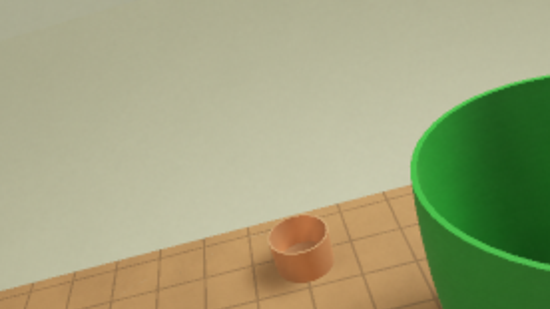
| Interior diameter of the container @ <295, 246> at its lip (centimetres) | 5.7 cm |
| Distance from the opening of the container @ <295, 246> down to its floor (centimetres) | 3.4 cm |
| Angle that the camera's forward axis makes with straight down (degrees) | 60 degrees |
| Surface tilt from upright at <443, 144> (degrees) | 1 degree |
